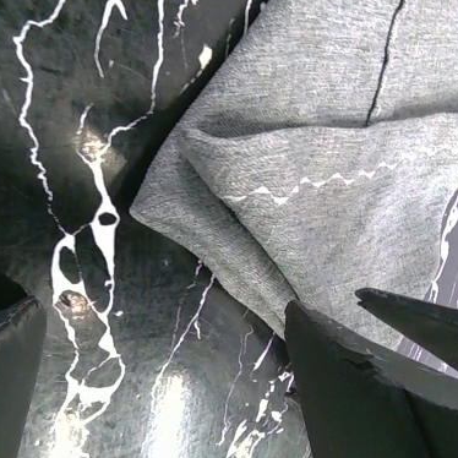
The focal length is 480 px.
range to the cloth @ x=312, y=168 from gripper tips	93 millimeters
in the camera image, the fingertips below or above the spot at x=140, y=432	above
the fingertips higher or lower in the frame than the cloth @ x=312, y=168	lower
